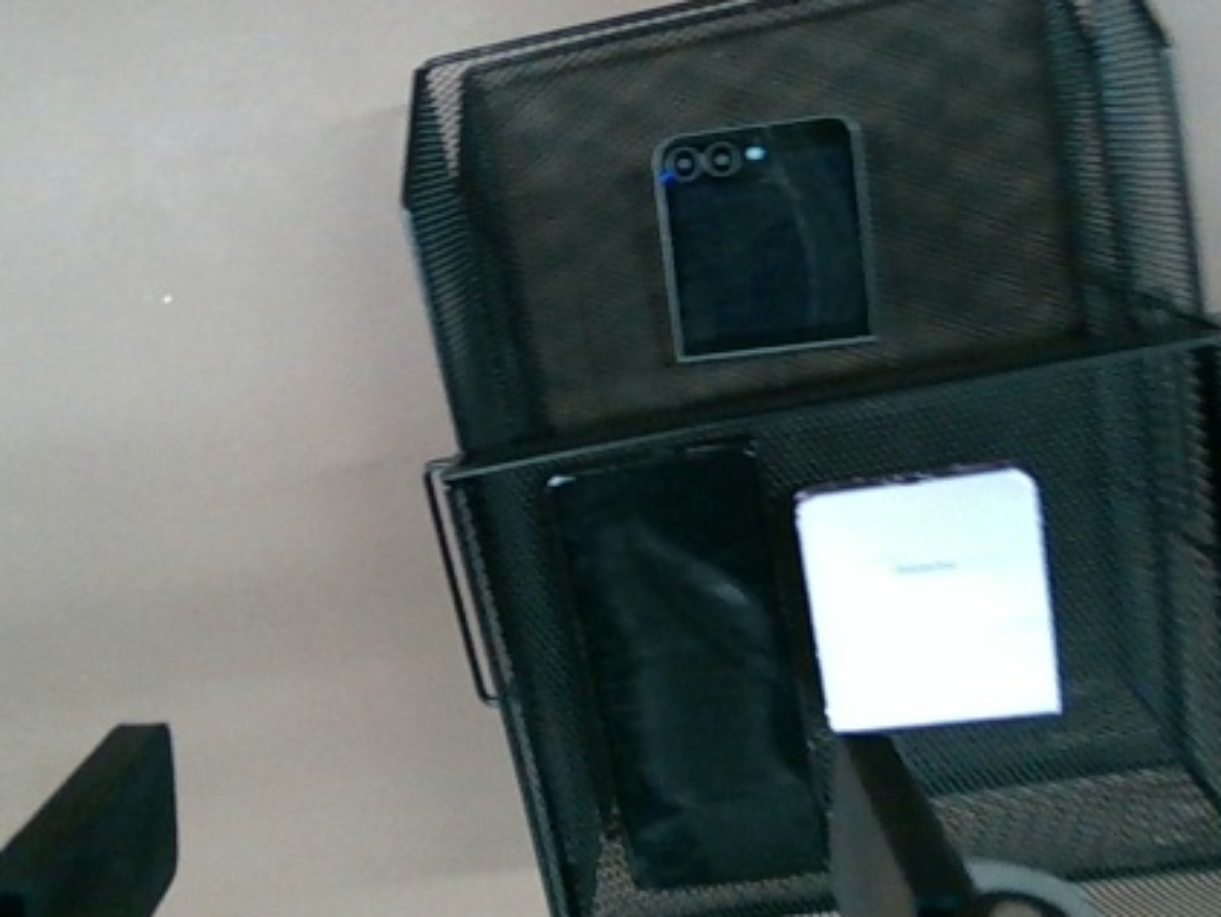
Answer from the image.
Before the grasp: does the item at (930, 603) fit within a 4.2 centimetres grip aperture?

No.

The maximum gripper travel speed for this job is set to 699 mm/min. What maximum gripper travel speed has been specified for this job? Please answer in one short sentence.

The specified maximum gripper travel speed is 699 mm/min.

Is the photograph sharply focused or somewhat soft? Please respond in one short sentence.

The photograph is somewhat soft, with fine details appearing blurred.

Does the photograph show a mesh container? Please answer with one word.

Yes

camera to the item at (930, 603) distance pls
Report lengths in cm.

35.9 centimetres.

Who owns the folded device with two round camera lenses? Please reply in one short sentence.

The owner cannot be determined from the photograph.

